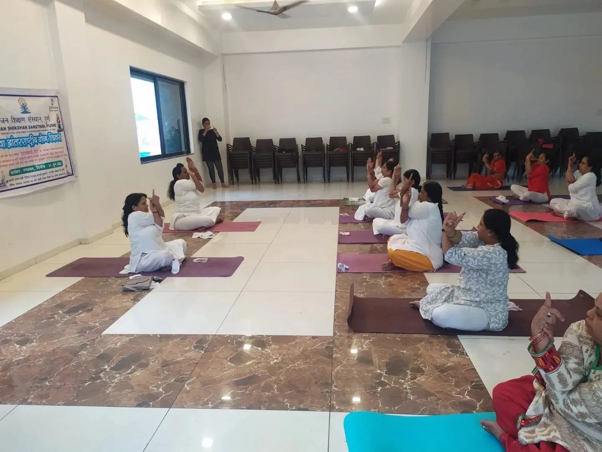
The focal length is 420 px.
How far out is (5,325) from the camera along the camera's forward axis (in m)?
2.93

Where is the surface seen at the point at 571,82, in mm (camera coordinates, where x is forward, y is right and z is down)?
(8859, 5728, -3038)

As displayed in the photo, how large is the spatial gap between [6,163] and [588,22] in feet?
34.1

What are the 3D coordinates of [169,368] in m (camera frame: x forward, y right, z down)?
(2.35, -0.74, 0.80)

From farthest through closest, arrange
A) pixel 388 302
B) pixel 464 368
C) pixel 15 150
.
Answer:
1. pixel 15 150
2. pixel 388 302
3. pixel 464 368

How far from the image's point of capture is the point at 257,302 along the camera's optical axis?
10.3 ft

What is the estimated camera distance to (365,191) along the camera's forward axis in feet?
26.0

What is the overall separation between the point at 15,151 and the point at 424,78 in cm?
751

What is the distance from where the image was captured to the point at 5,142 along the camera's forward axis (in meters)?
3.86

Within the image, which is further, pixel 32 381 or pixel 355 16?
pixel 355 16

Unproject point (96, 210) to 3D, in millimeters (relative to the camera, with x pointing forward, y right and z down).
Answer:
(5105, -2490, -191)

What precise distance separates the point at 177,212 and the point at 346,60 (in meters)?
5.82

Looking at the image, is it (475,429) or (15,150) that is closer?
(475,429)

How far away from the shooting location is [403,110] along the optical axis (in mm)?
8953

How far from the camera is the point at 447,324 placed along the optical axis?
102 inches

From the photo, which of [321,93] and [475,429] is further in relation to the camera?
[321,93]

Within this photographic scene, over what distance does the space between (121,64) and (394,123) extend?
5858 millimetres

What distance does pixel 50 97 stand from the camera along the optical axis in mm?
4410

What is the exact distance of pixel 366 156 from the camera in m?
8.98

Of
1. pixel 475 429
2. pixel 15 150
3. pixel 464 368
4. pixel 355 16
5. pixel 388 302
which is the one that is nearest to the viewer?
pixel 475 429

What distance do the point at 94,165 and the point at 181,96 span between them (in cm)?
380

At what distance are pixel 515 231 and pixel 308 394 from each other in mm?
3756

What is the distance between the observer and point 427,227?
11.6 ft
